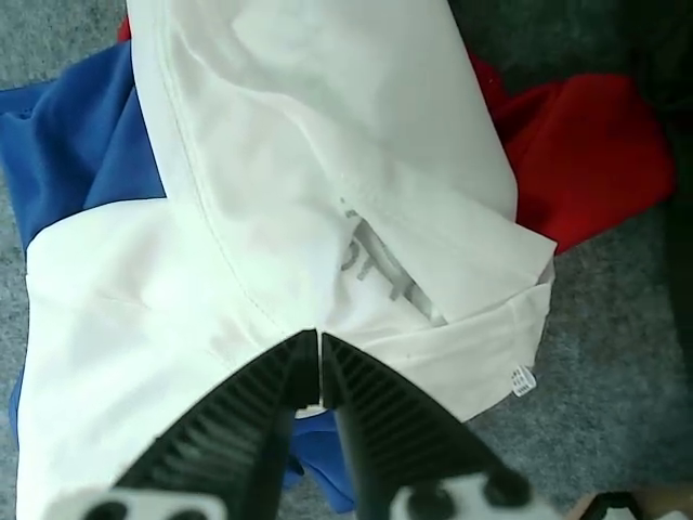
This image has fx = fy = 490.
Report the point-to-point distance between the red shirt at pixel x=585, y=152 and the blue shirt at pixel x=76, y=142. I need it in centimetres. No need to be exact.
20 centimetres
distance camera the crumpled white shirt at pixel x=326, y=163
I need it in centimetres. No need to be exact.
18 centimetres
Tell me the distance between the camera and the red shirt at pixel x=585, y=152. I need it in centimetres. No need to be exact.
18 centimetres
